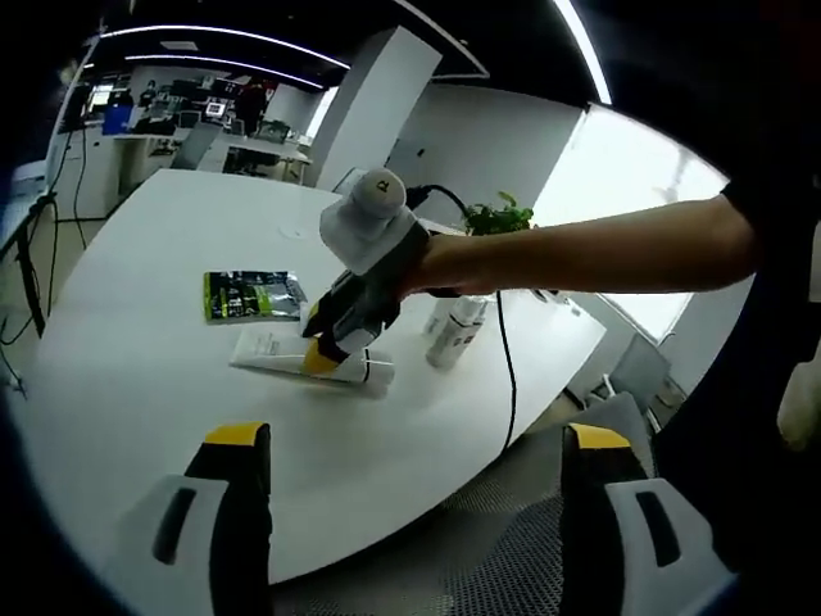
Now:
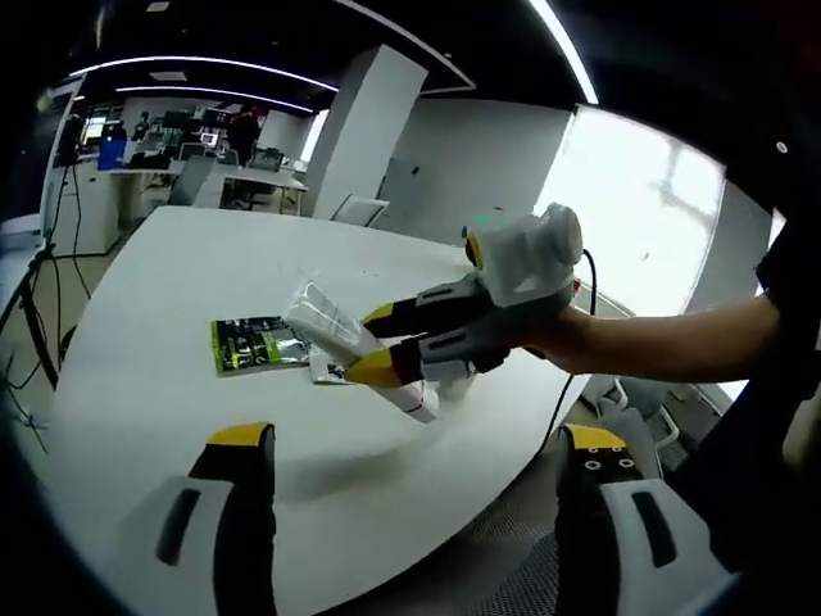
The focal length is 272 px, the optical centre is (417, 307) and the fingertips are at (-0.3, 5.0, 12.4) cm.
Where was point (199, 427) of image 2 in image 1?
[187, 372]
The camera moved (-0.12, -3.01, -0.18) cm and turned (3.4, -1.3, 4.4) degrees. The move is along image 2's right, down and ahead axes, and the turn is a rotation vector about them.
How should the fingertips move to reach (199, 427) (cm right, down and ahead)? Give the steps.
Same point in image 1: (187, 372)
Lens distortion: too large to triangulate
Depth by eye ≈ 19.5 cm
Right of the camera ≈ -22.8 cm
Down from the camera ≈ 12.6 cm
Offset = (right, down, depth) - fingertips = (-22.8, 12.6, 19.5) - (-0.3, 5.0, 12.4) = (-22.5, 7.6, 7.1) cm
Is that point where the fingertips would close? no
